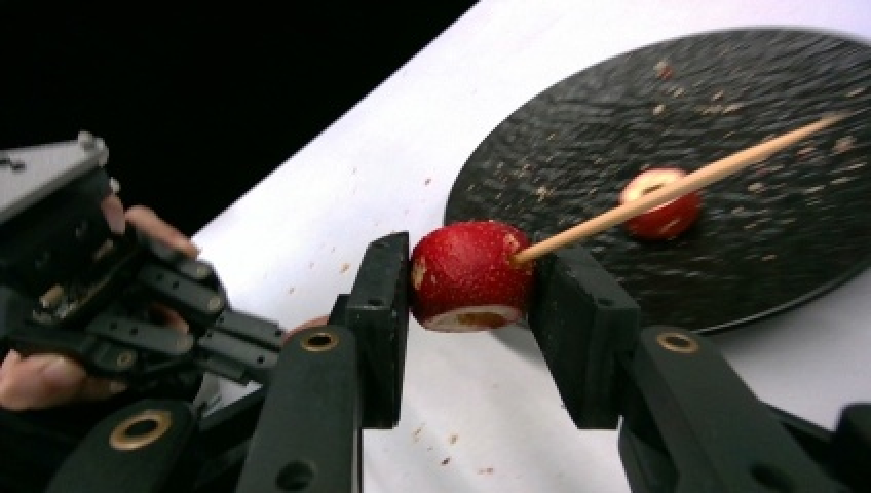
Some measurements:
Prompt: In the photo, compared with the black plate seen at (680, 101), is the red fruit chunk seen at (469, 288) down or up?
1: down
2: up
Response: 1

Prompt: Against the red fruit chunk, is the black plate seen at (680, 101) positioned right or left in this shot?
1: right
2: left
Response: 1

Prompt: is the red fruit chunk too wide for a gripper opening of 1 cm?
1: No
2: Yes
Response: 2

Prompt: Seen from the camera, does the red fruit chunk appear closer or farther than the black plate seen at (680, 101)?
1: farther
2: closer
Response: 2

